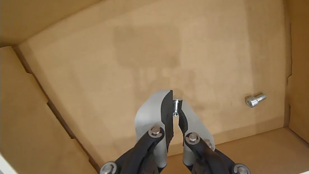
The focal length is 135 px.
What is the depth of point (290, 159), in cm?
14.0
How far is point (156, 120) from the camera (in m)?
0.103
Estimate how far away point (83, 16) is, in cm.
12.9
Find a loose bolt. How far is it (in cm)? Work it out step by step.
Position in the image: (254, 99)
Edges: (245, 103), (266, 97)
Size in the image = sqrt((266 - 245)**2 + (103 - 97)**2) = 22 px
Actual size ~ 2.4 cm
Depth = focal length * actual size / size in the image = 135 * 2.4 / 22 = 14.7 cm
